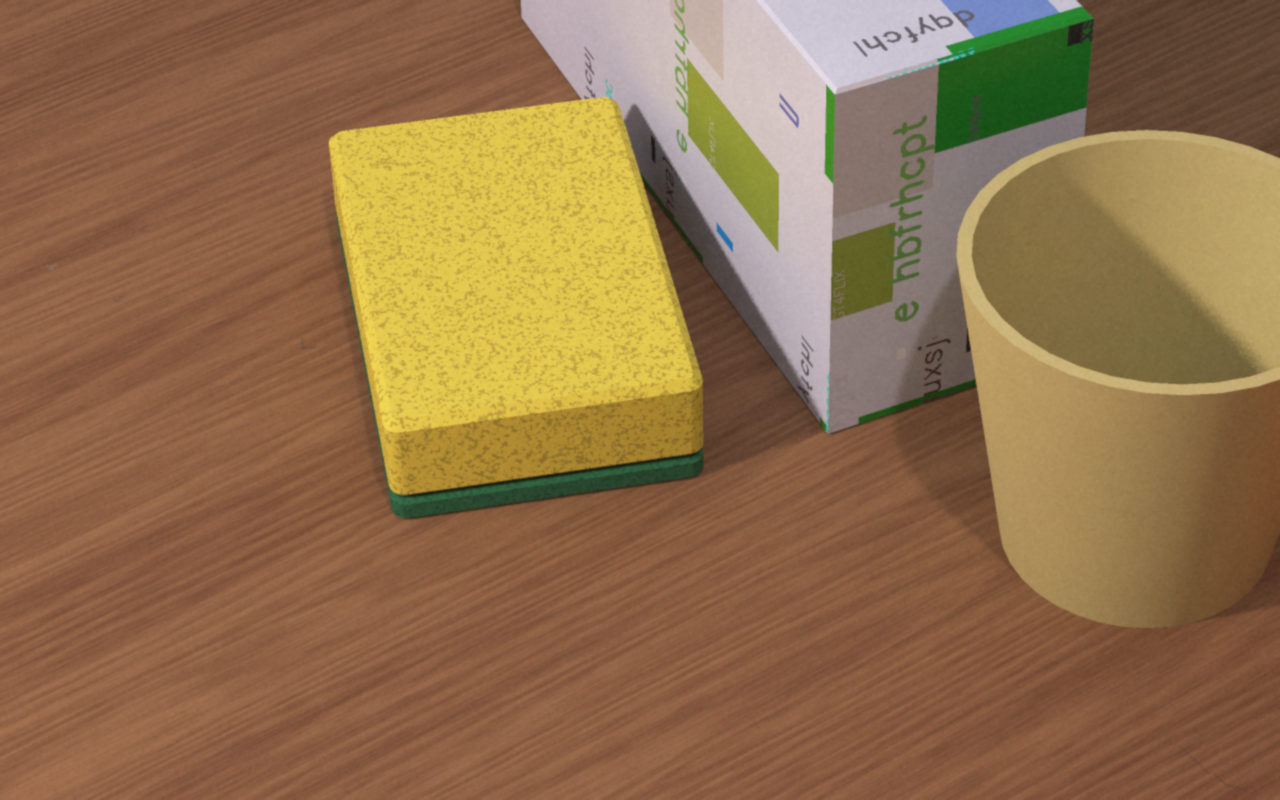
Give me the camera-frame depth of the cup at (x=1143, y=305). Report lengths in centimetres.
70.8
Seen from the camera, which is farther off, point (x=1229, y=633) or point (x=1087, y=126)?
point (x=1087, y=126)
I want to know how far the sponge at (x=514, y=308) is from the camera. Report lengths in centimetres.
72.5
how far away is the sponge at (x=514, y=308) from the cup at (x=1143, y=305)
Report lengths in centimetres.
13.6
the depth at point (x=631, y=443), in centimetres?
71.4
